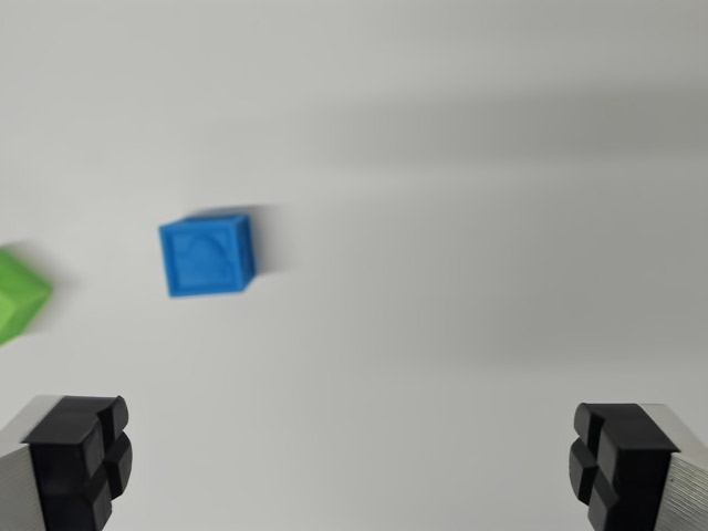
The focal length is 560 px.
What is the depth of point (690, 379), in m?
0.478
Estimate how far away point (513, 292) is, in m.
0.463
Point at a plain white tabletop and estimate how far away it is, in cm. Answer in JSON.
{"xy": [465, 221], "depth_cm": 45.2}
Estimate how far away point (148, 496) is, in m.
0.495
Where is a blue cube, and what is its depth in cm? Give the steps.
Location: (207, 252)
Edge pixels: (163, 260), (252, 250)
Size in the image = √((252 - 163)² + (260 - 250)²) = 90 px
Real size ≈ 6.6 cm
Depth = focal length · real size / size in the image = 560 · 6.6 / 90 = 41.1 cm
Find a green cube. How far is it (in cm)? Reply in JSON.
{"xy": [19, 293], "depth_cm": 42.2}
